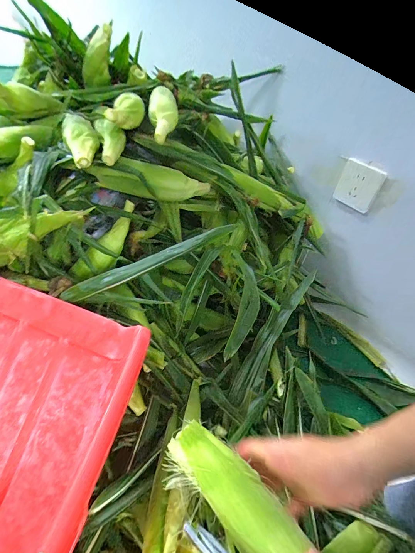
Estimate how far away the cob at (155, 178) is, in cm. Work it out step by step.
Edge pixels: (88, 168), (208, 193)
Actual size ≈ 24.3 cm
Size in the image = √((208 − 88)² + (193 − 168)²) = 123 px
Focal length ≈ 270 px
Distance = focal length × actual size / size in the image = 270 × 24.3 / 123 = 53.3 cm
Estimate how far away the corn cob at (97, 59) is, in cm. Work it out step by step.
Edge pixels: (99, 26), (97, 86)
Actual size ≈ 13.5 cm
Size in the image = √((99 − 97)² + (86 − 26)²) = 60 px
Distance = focal length × actual size / size in the image = 270 × 13.5 / 60 = 60.8 cm
